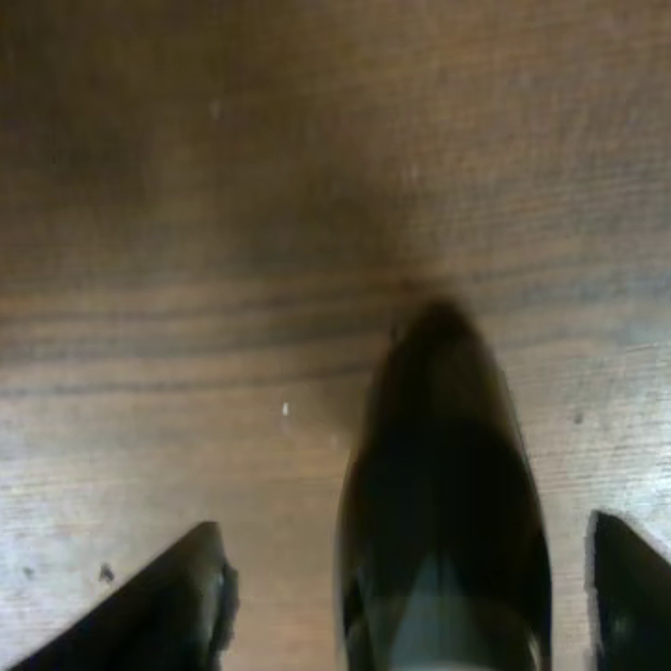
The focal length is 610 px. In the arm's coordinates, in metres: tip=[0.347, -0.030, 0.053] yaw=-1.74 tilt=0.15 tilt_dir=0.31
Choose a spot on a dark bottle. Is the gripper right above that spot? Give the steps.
Dark bottle: at (444, 550)
Where the gripper would land: (400, 397)
Error right in the image ≈ 0.009 m
Error up in the image ≈ 0.011 m (measured parallel to the ground, though from here the point appears below the landing spot)
Image right, in the arm's axes = (cos(yaw), sin(yaw)) = (cos(-1.74), sin(-1.74)) = (-0.168, -0.986)
Image up, in the arm's axes = (-sin(yaw), cos(yaw)) = (0.986, -0.168)
Move = error right × image right + error up × image up = 0.009 × (-0.168, -0.986) + 0.011 × (0.986, -0.168) = (0.009, -0.011) m
New position = tip + move = (0.347, -0.030) + (0.009, -0.011) = (0.356, -0.041) m
Length of the move = √(0.009² + (-0.011)²) = 0.014 m
Lined up (within 0.02 m)? 0.014 < 0.02, so yes
